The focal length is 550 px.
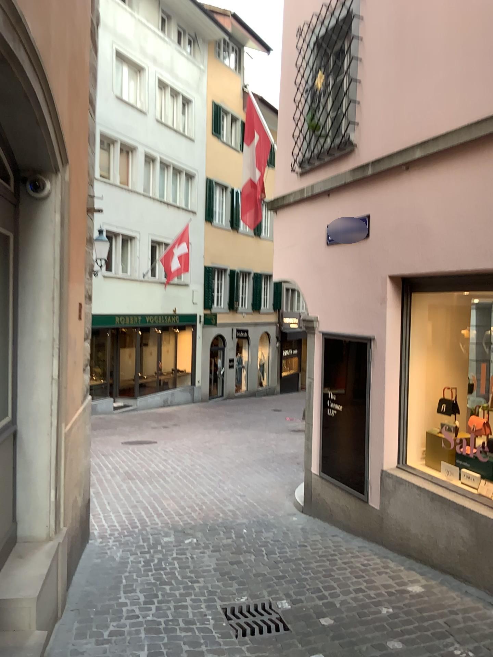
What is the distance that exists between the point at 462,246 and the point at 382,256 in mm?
949

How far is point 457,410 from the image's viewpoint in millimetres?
4516

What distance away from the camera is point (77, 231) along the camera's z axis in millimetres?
3615

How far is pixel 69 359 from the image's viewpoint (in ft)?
12.0

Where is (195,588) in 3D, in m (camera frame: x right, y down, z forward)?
(-0.39, 1.93, 4.06)

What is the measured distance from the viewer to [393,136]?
481 cm

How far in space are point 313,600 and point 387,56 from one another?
455cm

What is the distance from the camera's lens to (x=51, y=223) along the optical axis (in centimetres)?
343

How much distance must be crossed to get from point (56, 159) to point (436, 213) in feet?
9.35

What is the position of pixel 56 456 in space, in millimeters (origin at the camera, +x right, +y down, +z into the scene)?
(-1225, 835, 3518)

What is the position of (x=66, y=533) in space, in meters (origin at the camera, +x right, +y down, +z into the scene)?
(-1.20, 1.38, 3.64)

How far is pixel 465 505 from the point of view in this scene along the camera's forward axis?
13.4ft

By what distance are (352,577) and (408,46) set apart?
4.35 meters

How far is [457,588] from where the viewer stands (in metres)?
3.96

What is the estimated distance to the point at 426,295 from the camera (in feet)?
15.3

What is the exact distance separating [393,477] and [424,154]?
8.96ft

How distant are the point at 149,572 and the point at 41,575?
4.77 ft

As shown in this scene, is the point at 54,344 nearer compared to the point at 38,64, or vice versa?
the point at 38,64

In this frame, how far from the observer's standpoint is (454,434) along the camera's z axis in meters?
4.52
